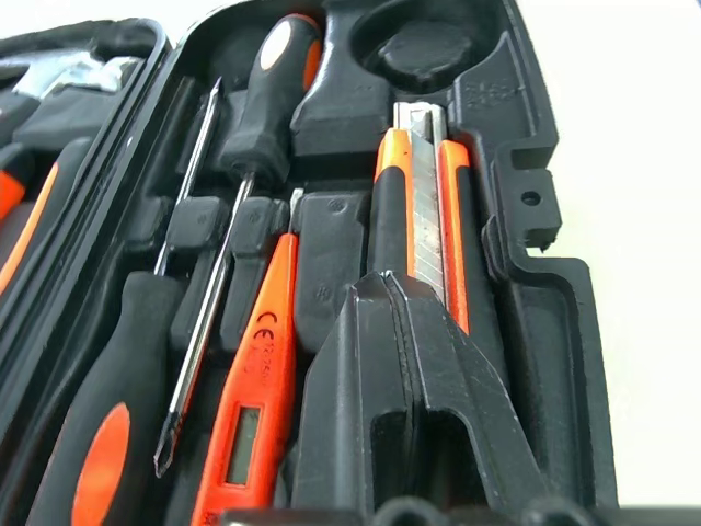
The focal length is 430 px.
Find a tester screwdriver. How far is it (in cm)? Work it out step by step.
Position in the image: (254, 406)
Opposite edges: (228, 376), (294, 392)
Apparent size = sqrt((294 - 228)^2 + (392 - 376)^2) = 68 px
True size ≈ 1.7 cm
Depth = focal length * true size / apparent size = 430 * 1.7 / 68 = 10.8 cm
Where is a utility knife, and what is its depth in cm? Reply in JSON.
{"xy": [422, 196], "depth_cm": 12.7}
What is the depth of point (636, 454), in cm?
9.9
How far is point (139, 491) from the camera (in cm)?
10.2
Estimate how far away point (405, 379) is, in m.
0.061
